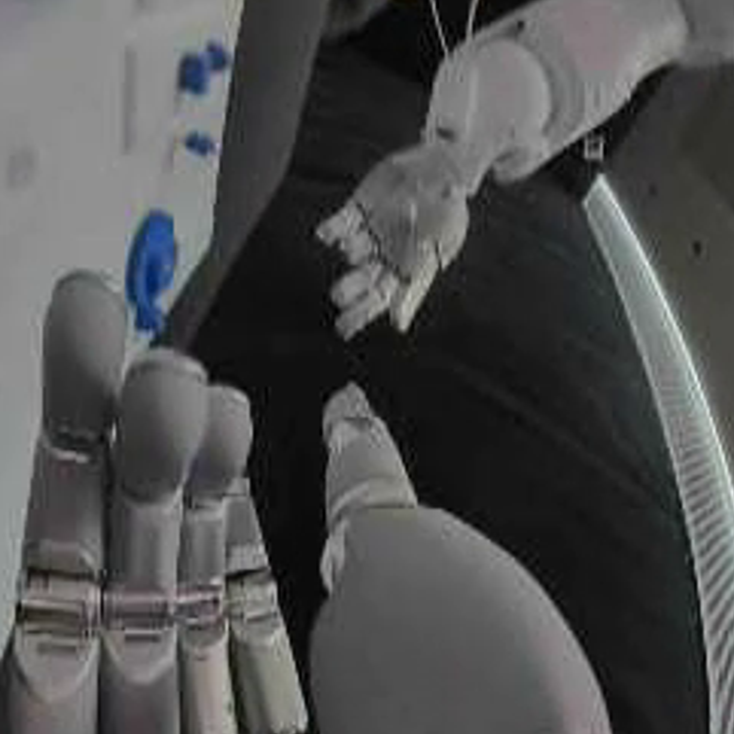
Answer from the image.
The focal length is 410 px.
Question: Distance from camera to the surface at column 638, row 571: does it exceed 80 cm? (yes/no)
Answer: yes

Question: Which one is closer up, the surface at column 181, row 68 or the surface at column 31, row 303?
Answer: The surface at column 31, row 303, by the look of it.

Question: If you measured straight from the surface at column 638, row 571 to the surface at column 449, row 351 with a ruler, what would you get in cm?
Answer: About 87 cm apart.

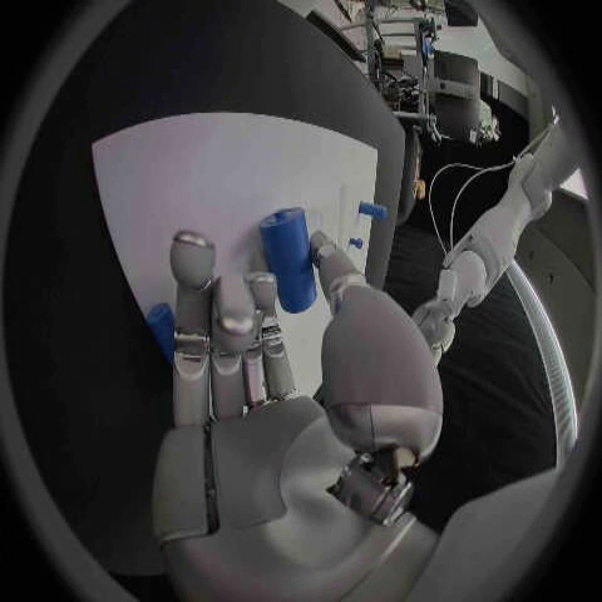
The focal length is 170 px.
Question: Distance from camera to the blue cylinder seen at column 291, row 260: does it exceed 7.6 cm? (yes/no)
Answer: yes

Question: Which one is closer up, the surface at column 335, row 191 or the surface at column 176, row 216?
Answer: The surface at column 176, row 216, by the look of it.

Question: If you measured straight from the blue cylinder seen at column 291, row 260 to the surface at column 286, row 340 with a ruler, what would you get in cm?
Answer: About 10 cm apart.

